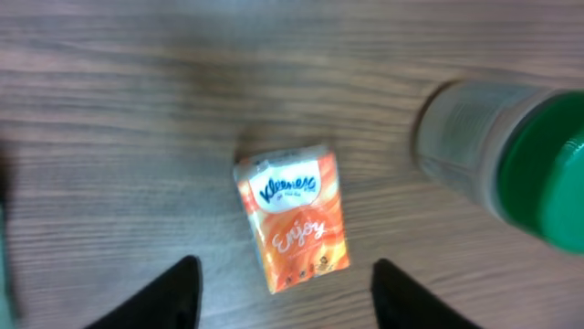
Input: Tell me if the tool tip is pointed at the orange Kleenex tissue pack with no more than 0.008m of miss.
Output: nope
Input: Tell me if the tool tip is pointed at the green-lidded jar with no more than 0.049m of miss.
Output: nope
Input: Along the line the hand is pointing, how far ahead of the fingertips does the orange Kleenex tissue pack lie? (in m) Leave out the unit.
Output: 0.057
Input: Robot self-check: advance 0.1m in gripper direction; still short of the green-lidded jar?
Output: nope
